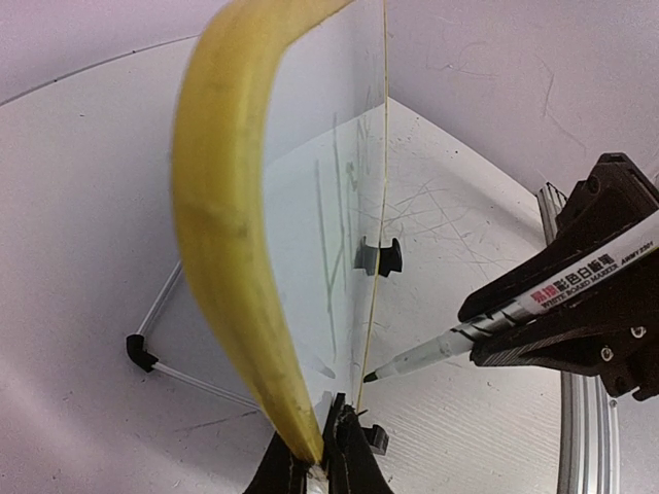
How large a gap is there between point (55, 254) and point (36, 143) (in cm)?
14.7

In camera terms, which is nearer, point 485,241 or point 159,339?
point 159,339

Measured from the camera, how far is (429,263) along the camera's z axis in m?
0.349

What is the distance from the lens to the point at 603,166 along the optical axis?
0.383 ft

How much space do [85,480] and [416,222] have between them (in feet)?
1.253

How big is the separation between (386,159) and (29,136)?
0.435 metres

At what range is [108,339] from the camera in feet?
0.619

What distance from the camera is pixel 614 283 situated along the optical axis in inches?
3.46

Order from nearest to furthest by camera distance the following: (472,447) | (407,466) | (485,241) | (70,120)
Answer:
1. (407,466)
2. (472,447)
3. (70,120)
4. (485,241)

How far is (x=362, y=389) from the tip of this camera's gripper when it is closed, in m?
0.153

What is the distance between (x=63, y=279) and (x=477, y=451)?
1.100 feet

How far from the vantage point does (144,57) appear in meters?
0.424

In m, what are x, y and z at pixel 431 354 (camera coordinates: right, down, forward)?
(0.039, 0.040, 0.113)

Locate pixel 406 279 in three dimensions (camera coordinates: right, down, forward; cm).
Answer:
(8.0, 3.7, 32.2)

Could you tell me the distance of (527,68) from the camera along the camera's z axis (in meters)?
0.521

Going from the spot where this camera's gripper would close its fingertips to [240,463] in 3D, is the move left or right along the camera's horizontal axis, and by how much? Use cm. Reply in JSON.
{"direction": "left", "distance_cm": 4.7}

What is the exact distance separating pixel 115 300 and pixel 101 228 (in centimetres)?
6.5

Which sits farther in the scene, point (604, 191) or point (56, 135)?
point (56, 135)

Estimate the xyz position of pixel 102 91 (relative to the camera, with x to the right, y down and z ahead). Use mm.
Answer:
(-266, -182, 343)

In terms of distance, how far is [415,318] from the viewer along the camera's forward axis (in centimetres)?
29.4

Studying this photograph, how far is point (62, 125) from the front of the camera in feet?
0.936

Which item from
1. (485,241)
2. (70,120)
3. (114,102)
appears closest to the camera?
(70,120)

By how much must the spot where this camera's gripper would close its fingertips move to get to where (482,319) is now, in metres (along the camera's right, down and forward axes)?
(0.053, -0.026, 0.011)

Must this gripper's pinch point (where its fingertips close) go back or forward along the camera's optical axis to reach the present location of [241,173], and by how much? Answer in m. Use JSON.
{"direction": "back", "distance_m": 0.046}

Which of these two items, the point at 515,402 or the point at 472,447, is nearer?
the point at 472,447

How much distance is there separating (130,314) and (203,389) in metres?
0.070

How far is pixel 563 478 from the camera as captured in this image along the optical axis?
22.3 centimetres
